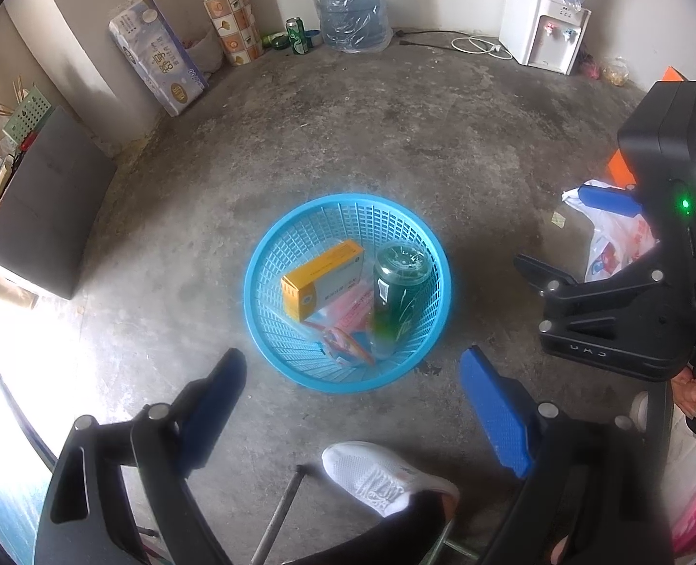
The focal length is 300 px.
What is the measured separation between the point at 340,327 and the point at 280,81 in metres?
0.907

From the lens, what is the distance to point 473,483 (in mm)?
413

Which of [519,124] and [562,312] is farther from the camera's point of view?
[519,124]

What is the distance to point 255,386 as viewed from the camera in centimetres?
52.7

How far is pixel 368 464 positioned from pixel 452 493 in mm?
157

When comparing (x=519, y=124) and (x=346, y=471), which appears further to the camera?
(x=519, y=124)

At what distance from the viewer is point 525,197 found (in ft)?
1.933

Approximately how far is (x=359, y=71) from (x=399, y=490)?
1127mm

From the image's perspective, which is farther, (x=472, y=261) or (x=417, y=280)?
(x=472, y=261)

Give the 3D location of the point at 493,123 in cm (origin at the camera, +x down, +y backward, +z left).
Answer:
(-44.6, -67.7, -41.0)

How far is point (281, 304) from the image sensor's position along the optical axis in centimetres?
39.6

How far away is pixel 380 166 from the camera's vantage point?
66.0 centimetres

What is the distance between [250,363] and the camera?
543mm

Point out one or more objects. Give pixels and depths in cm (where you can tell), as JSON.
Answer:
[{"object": "dark box", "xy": [47, 206]}, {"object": "water jug", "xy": [352, 8]}, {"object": "dispenser", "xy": [544, 33]}, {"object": "green can", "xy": [296, 35], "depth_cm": 81.9}, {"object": "tissue pack", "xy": [158, 62], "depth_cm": 66.1}, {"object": "blue plastic basket", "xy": [266, 260], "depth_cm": 38.5}]

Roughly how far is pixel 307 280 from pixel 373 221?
0.430ft

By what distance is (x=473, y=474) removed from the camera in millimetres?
420

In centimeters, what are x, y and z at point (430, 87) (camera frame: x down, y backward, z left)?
(-60.2, -75.2, -25.3)

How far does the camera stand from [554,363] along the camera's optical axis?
1.521ft
